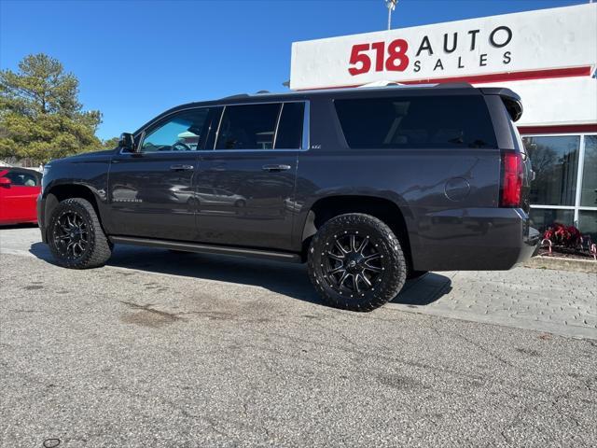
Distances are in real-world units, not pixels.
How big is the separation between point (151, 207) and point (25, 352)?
2349 millimetres

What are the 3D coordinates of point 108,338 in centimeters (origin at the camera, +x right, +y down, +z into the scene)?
(-141, 85, 339)

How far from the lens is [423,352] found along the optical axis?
3.32 metres

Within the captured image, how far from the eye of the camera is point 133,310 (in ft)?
13.6

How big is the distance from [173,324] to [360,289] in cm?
167

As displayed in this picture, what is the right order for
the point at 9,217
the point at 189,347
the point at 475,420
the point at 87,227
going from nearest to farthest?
1. the point at 475,420
2. the point at 189,347
3. the point at 87,227
4. the point at 9,217

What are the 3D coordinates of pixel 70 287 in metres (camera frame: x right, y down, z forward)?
(-2.44, 0.68, 4.88)

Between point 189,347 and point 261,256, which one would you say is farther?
point 261,256

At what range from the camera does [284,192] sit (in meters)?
4.40

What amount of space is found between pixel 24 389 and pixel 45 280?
2.98m

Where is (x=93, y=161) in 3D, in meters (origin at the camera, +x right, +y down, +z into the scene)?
(-2.53, -0.77, 5.63)

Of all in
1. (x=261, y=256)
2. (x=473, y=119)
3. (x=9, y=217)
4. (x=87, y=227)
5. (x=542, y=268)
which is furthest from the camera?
(x=9, y=217)

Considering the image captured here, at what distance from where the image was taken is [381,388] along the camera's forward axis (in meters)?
2.70

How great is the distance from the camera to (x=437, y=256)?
12.9ft

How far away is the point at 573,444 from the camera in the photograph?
2.17 m

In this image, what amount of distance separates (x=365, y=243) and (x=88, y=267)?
366 cm

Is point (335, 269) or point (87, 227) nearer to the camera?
point (335, 269)

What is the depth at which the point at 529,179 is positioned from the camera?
408 centimetres

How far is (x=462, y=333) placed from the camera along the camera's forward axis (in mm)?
3816

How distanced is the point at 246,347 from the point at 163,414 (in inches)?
39.5

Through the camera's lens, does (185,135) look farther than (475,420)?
Yes

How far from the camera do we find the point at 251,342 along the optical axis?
340cm

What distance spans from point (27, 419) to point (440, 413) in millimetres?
2101
